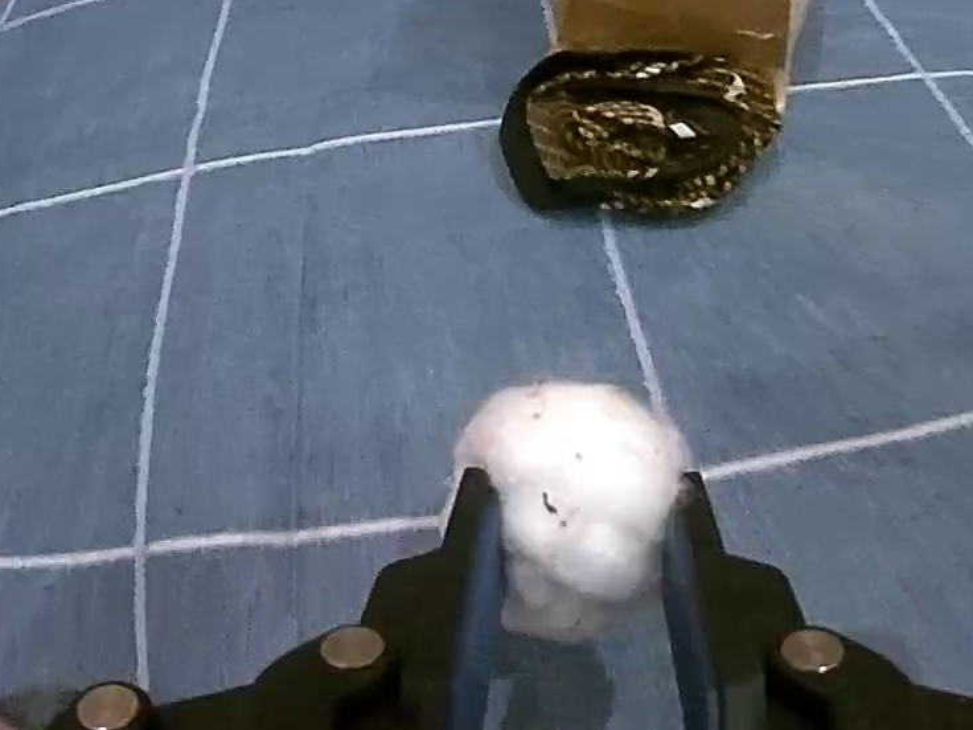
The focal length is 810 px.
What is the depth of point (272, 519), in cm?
16.6
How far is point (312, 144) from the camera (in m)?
0.241
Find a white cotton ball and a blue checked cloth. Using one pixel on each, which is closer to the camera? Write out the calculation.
White cotton ball: pixel (582, 463), depth: about 10.9 cm
Blue checked cloth: pixel (142, 427), depth: about 17.9 cm
Compare the depths: 10.9 < 17.9
Answer: white cotton ball
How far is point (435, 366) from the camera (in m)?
0.193
